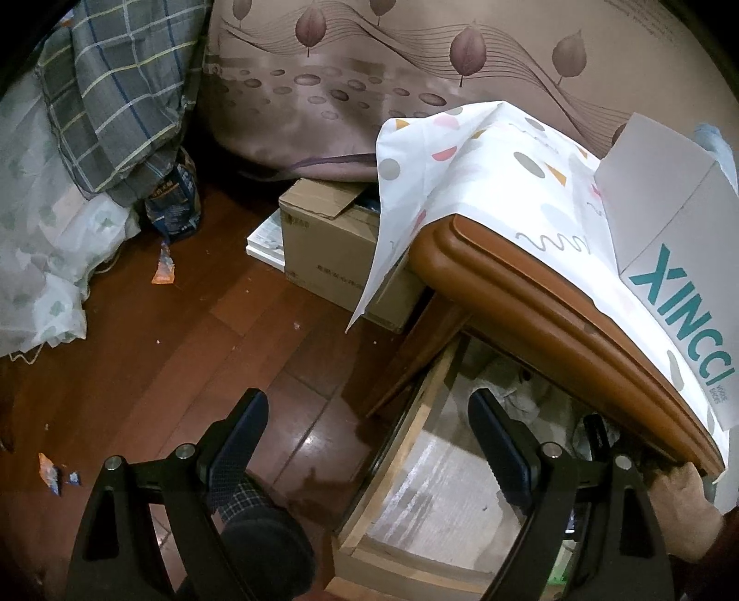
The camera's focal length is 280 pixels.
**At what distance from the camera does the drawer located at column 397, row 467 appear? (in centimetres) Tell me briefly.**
20.3 cm, roughly.

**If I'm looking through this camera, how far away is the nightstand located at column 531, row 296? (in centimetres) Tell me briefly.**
The depth is 11.3 cm.

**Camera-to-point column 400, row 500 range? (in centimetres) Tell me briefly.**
The depth is 24.5 cm.

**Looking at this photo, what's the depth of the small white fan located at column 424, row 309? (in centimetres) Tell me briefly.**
I can't tell, because I don't see any small white fan.

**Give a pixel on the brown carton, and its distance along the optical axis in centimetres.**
column 332, row 245, 49.3 cm

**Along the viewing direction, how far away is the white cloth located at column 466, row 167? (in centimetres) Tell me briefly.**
That's 15.8 cm.

